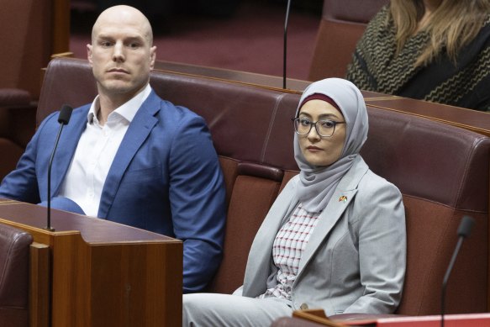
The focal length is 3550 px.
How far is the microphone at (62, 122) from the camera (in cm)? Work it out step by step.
Edges: (66, 104), (46, 228)
True size parallel to the image plane ≈ 30.1 cm
Size in pixels = √((66 − 46)² + (228 − 104)²) = 126 px
Depth = focal length × true size ÷ size in pixels = 3550 × 30.1 ÷ 126 = 848.1 cm
